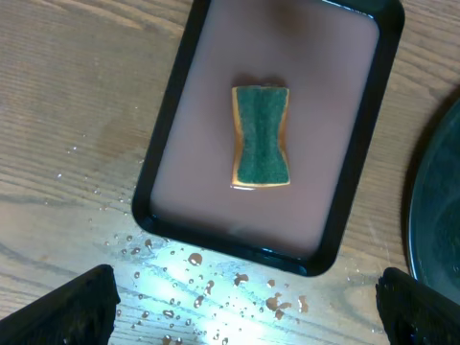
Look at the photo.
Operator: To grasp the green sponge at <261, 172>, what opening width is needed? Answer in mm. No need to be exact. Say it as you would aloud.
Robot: forty-five millimetres
